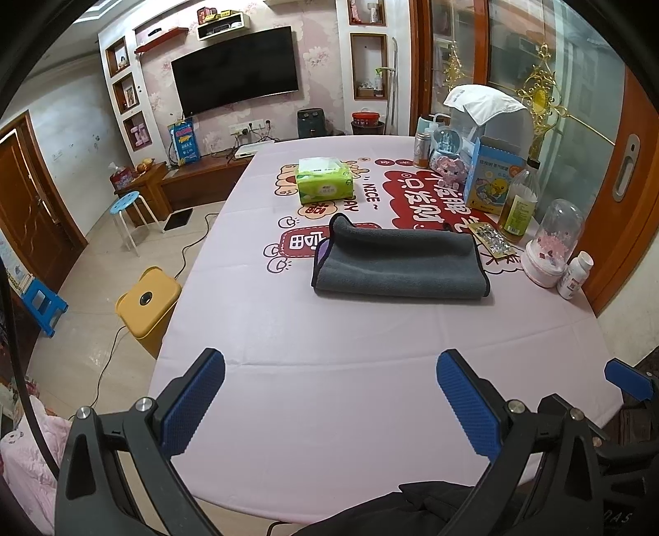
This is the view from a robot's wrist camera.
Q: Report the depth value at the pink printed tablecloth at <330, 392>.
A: 0.308 meters
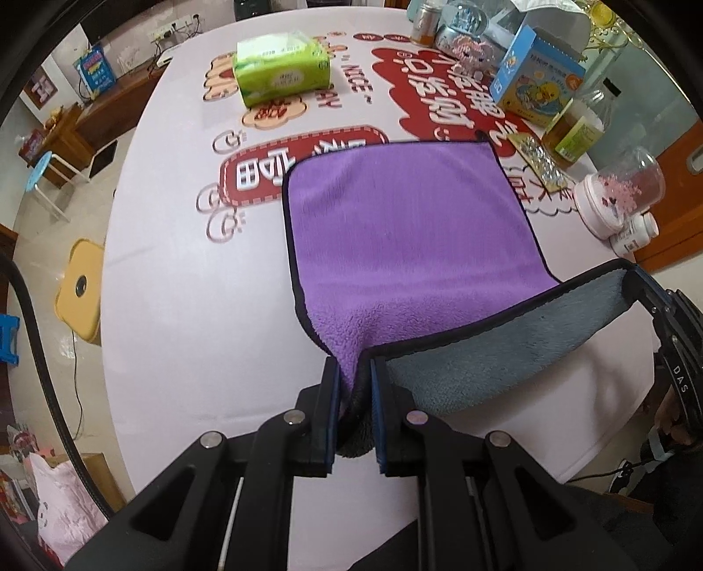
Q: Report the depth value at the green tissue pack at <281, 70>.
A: 0.260 meters
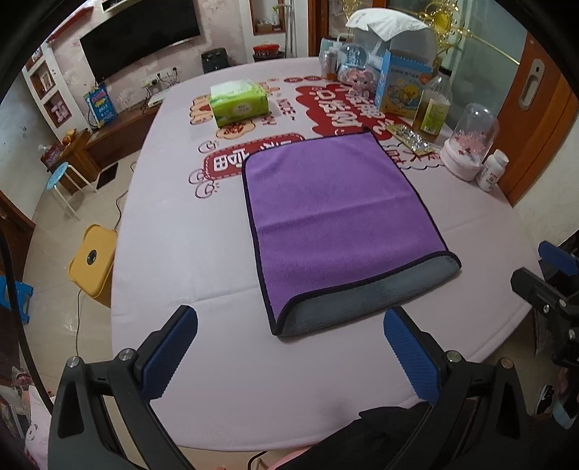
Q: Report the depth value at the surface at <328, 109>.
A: 0.481 meters
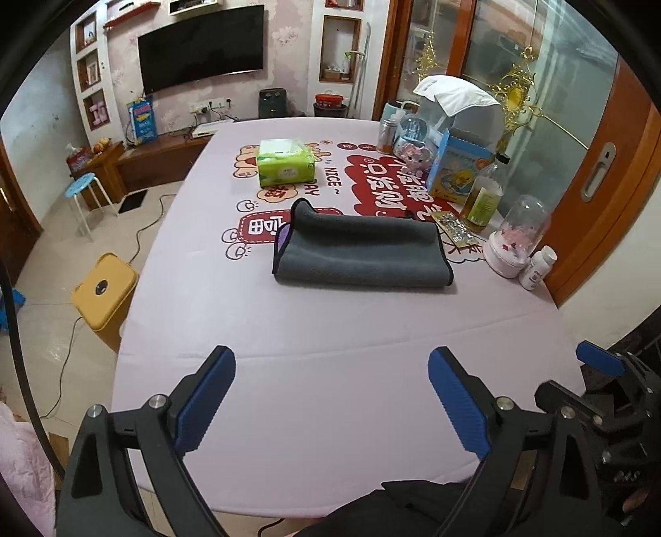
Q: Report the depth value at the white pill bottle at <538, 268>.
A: 0.391 meters
